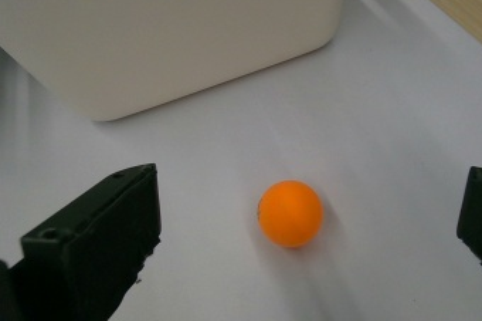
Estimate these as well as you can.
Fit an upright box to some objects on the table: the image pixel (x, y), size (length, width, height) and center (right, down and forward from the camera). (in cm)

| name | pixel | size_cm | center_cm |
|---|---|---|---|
| orange ball | [289, 213] | [3.7, 3.5, 3.6] | [3.0, 3.6, 19.0] |

